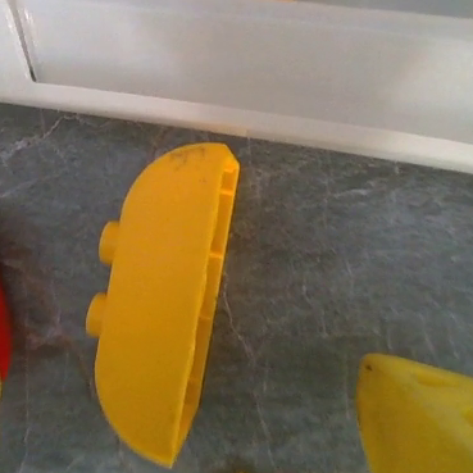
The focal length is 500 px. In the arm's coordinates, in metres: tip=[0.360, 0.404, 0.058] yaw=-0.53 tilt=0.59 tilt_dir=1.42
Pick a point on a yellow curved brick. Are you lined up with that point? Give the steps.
Yellow curved brick: at (160, 299)
Spot straight below the gripper: (184, 373)
Gap right in the picture ≈ -0.005 m
Gap up in the picture ≈ 0.014 m
Picture right, in the arm's axes = (cos(yaw), sin(yaw)) = (cos(-0.53), sin(-0.53)) = (0.863, -0.506)
Picture up, in the arm's axes = (-sin(yaw), cos(yaw)) = (0.506, 0.863)
Move = gap right · picture right + gap up · picture up = -0.005 · (0.863, -0.506) + 0.014 · (0.506, 0.863) = (0.003, 0.015) m
Goal = tip + move = (0.360, 0.404) + (0.003, 0.015) = (0.363, 0.419) m
Length of the move = √(0.003² + 0.015²) = 0.015 m
Lined up (within 0.02 m)? 0.015 < 0.02, so yes
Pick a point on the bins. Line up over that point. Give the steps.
Bins: at (274, 28)
Spot straight below the gripper: (184, 373)
Gap right in the picture ≈ 0.020 m
Gap up in the picture ≈ 0.061 m
Picture right, in the arm's axes = (cos(yaw), sin(yaw)) = (cos(-0.53), sin(-0.53)) = (0.863, -0.506)
Picture up, in the arm's axes = (-sin(yaw), cos(yaw)) = (0.506, 0.863)
Move = gap right · picture right + gap up · picture up = 0.020 · (0.863, -0.506) + 0.061 · (0.506, 0.863) = (0.048, 0.043) m
Goal = tip + move = (0.360, 0.404) + (0.048, 0.043) = (0.408, 0.447) m
Length of the move = √(0.048² + 0.043²) = 0.064 m
Already lined up (within 0.02 m)? 0.064 ≥ 0.02, so no
